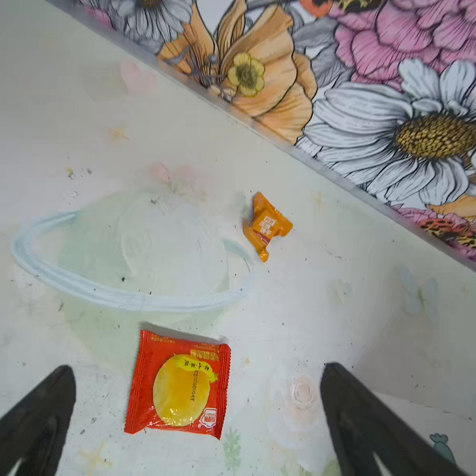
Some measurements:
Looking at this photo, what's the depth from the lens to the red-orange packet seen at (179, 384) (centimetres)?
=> Approximately 26.9 centimetres.
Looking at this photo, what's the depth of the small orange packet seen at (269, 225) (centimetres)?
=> Approximately 36.4 centimetres.
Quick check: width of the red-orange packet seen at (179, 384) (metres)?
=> Approximately 0.101 metres.
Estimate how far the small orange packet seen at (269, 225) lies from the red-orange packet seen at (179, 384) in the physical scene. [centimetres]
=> Approximately 21.2 centimetres.
